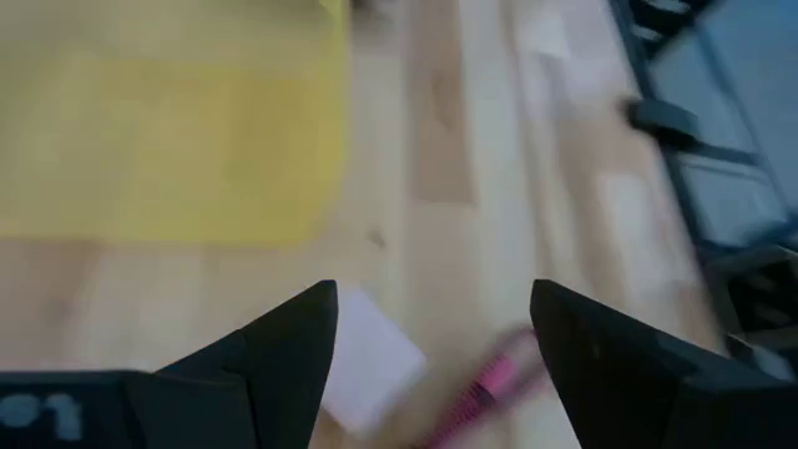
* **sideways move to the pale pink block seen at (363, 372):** Left 2.6cm
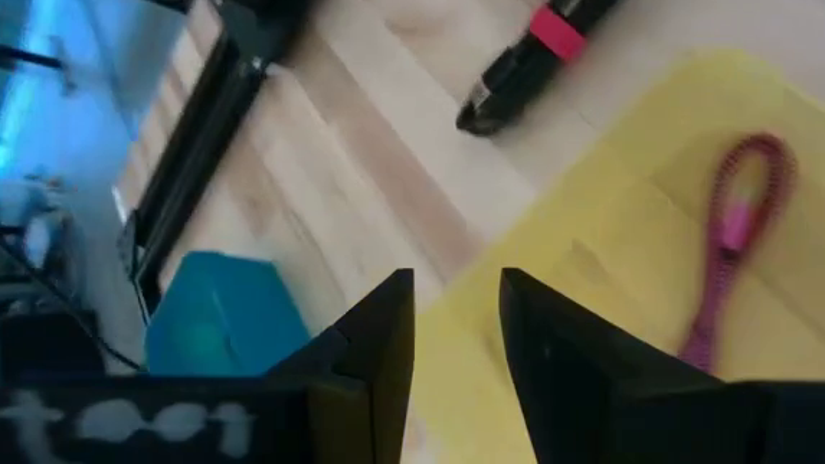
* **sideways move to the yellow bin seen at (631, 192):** Right 9.3cm
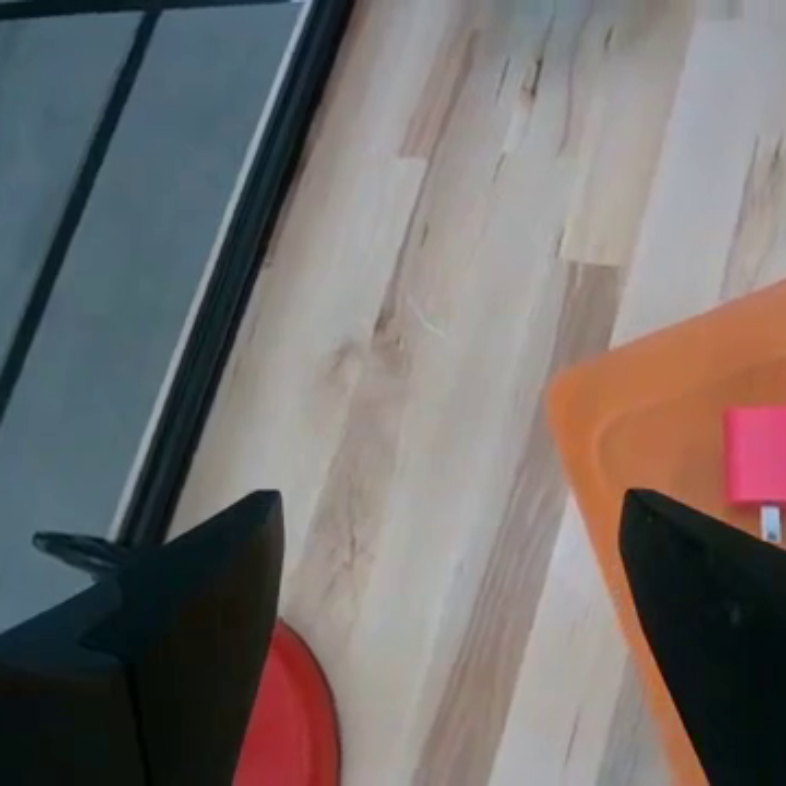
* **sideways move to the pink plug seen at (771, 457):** Right 13.9cm
